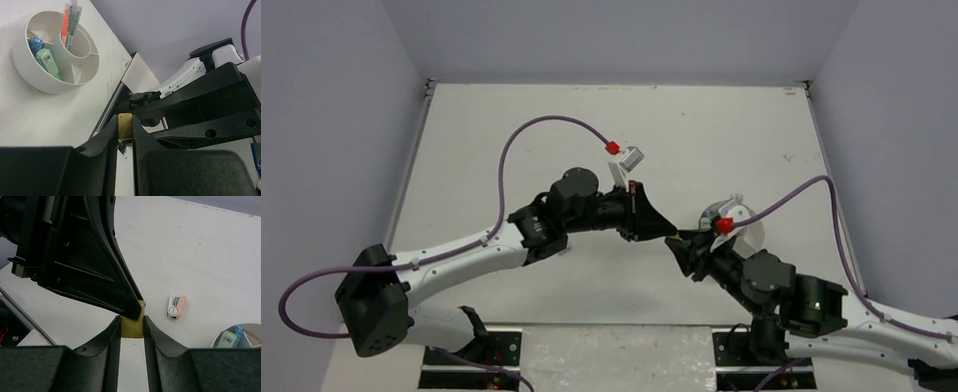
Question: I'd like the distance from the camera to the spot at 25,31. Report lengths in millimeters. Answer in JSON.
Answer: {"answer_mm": 246}

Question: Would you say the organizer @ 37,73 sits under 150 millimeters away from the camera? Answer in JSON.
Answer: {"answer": false}

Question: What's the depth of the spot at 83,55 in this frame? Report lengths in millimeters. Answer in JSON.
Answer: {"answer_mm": 318}

